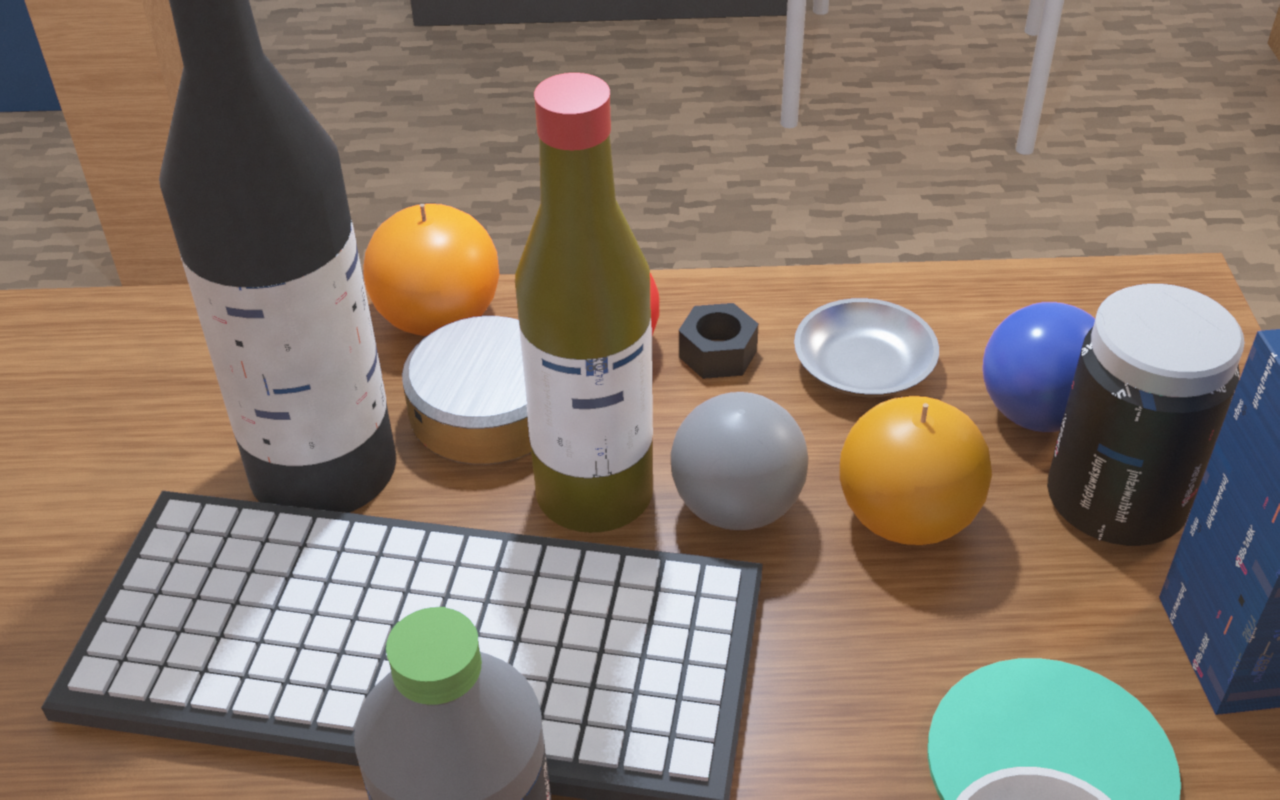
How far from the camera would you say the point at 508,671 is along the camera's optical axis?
508mm

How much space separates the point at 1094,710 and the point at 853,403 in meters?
0.215

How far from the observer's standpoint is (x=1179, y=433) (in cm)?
63.9

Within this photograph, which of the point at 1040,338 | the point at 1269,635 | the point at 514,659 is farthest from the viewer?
the point at 1040,338

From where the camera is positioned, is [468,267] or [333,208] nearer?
[333,208]

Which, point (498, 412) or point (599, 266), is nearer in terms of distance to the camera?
point (599, 266)

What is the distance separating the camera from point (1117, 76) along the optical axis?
2.464m

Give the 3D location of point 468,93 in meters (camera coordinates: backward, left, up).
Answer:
(-2.460, 0.292, 0.522)

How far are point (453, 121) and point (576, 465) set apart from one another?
71.27 inches

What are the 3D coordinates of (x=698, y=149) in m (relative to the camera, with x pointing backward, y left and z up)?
(-2.327, -0.094, 0.404)

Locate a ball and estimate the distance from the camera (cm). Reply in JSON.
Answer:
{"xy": [1035, 363], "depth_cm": 71.4}

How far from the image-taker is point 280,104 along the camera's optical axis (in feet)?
1.931

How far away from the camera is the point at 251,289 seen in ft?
2.025

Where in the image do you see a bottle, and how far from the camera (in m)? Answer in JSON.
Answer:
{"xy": [584, 322], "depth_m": 0.617}

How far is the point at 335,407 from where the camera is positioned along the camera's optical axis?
0.676 meters

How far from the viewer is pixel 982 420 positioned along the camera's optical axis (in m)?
0.764

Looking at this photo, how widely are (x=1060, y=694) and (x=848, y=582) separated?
10.9 cm

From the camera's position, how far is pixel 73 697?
0.630 metres

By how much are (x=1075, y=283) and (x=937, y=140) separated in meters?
1.547
